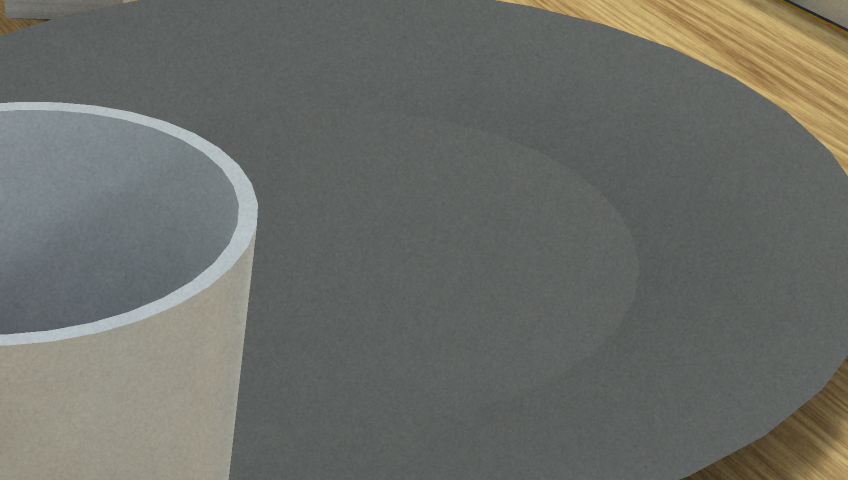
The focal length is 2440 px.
Could you tell me how far apart the point at 240,450 and the point at 617,55 really are (centimetres)? Round it. Spell it out.
Twenty centimetres

Tell me the distance between the camera and the point at 260,220. Use centimetres. Round it. Spell it out.
Fifty-nine centimetres

The point at 446,354 or the point at 151,412, farther from camera?
The point at 446,354

Camera distance of the point at 617,55 (centimetres)? Round it. Spell it out.
Sixty-five centimetres

What depth does the camera see the point at 240,450 at (centimetres)? Round it. Spell it out.
Fifty centimetres

Tell me if the point at 651,348 is beyond 100 centimetres from the camera. Return a boolean.
False

